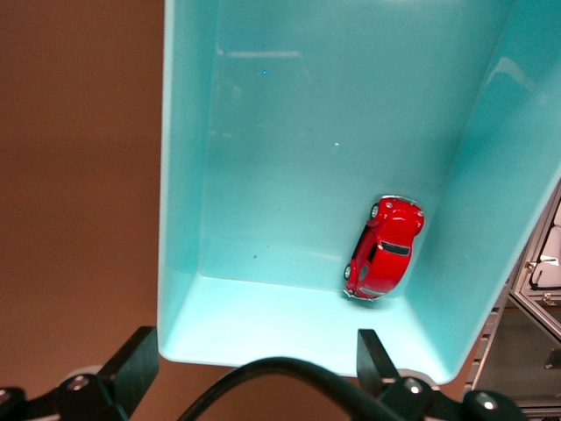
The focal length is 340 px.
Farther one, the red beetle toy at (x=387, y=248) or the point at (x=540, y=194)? The red beetle toy at (x=387, y=248).
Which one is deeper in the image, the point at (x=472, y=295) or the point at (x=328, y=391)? The point at (x=472, y=295).
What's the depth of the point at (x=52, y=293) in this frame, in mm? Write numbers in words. Three hundred thirty millimetres.
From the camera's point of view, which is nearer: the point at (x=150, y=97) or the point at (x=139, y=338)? The point at (x=139, y=338).
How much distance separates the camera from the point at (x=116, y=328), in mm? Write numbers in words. Three hundred fifty-one millimetres.
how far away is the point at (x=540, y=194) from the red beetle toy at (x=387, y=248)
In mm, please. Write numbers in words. One hundred nineteen millimetres.
